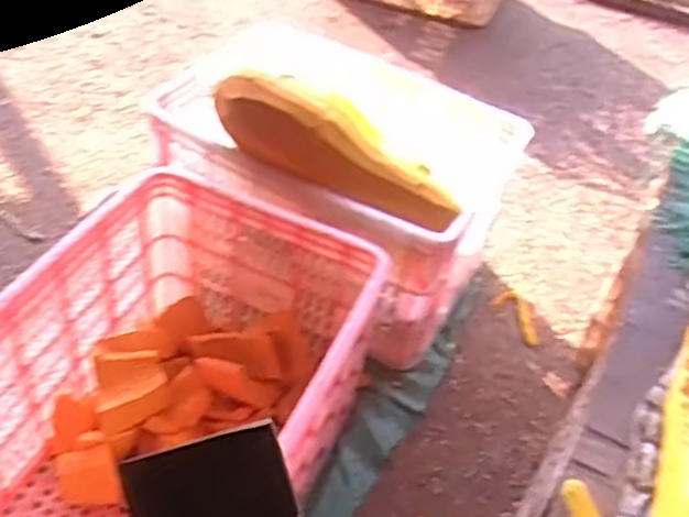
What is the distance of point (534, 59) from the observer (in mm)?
1908

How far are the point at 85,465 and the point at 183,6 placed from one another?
1.50 m

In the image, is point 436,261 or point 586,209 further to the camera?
point 586,209

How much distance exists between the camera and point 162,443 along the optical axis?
0.93 metres

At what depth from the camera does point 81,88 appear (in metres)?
1.64

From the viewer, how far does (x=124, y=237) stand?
3.143 feet

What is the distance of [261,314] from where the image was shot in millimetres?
1059

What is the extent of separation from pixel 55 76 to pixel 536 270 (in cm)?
114.1

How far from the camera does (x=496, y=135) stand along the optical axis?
3.954ft

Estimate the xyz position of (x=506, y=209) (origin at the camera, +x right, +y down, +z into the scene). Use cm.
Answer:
(31.4, -9.5, 142.2)

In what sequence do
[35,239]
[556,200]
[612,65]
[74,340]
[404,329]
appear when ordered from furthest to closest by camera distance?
[612,65] > [556,200] > [35,239] > [404,329] > [74,340]

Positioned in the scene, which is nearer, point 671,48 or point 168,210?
point 168,210

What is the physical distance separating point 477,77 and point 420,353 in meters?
0.95

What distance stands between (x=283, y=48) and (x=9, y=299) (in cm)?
76.4

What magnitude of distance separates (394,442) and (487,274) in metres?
0.40

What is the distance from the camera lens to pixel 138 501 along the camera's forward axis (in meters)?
0.29

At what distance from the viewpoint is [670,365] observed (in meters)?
0.72

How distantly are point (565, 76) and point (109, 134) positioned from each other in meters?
1.18

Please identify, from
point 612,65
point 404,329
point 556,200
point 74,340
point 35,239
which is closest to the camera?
point 74,340

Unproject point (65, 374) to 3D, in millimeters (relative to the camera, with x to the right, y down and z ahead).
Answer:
(-358, 149, 943)

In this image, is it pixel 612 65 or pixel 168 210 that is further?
pixel 612 65

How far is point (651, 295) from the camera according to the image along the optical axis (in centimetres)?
80.5

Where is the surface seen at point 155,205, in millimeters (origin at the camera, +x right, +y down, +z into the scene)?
(-262, -74, 1020)
